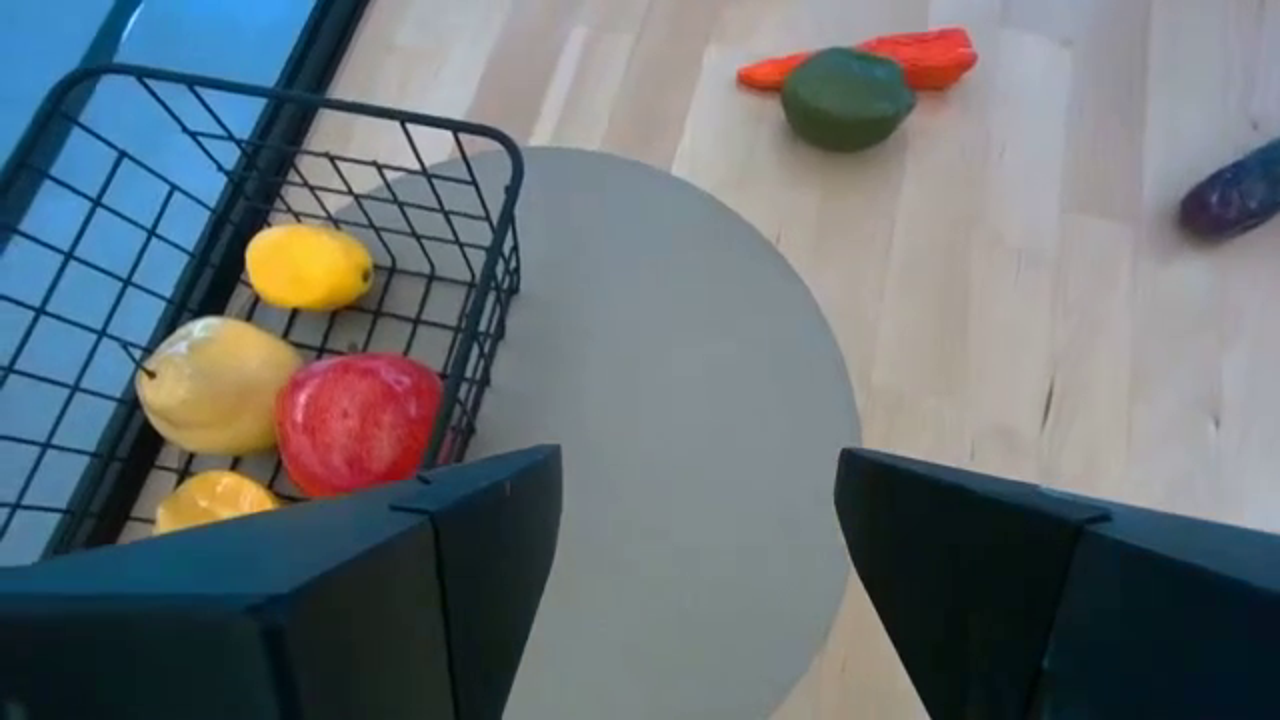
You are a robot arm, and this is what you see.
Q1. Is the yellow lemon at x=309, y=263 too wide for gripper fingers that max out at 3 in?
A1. Nope.

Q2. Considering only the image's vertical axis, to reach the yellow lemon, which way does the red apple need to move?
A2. up

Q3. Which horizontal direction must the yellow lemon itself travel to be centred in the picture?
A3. right

